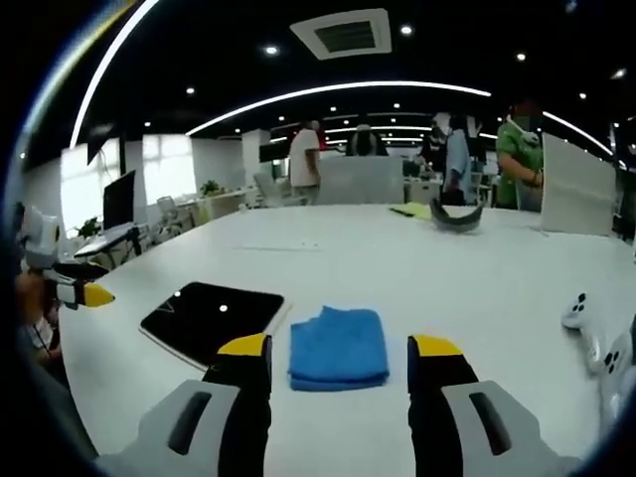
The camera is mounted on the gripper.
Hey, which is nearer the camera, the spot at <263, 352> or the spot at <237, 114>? The spot at <263, 352> is the nearer one.
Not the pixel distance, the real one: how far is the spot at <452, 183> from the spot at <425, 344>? They're about 2.05m apart.
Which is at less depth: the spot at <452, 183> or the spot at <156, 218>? the spot at <452, 183>
